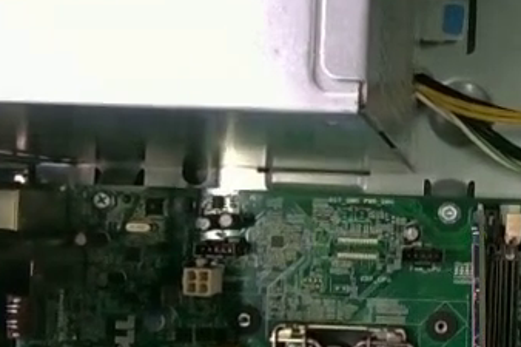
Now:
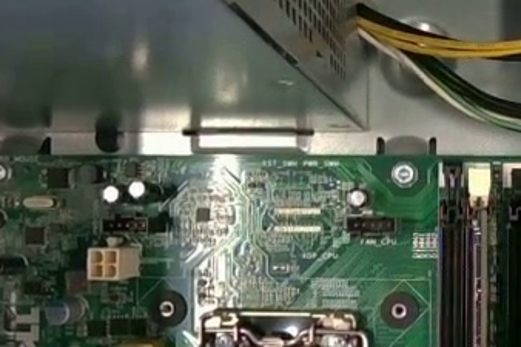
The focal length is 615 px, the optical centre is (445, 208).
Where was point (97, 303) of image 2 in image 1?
[185, 313]
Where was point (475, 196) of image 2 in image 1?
[511, 236]
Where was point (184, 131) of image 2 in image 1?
[258, 169]
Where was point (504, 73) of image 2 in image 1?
out of view
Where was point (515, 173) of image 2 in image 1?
out of view
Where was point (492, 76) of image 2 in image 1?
out of view
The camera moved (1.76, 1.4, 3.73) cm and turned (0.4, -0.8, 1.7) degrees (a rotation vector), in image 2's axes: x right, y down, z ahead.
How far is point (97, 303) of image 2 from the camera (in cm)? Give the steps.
Same point in image 1: (185, 313)
Lens distortion: small
With the camera's turn undone = (185, 313) rotated by (-0.4, 0.8, -1.7) degrees = (198, 324)
Parallax in x = 198 - 97 = 101 px
Pixels from centre = 198 - 445 = -247 px
Depth = (focal length * move right - pixels from centre * move ahead) / parallax = (615 * 1.76 - (-247) * 3.73) / 101 = (1082.4 - (-921.31)) / 101 = 2003.71 / 101 = 19.8 cm
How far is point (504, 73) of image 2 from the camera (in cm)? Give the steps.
Same point in image 1: out of view, so can't triangulate
Estimated depth ≈ 20.0 cm
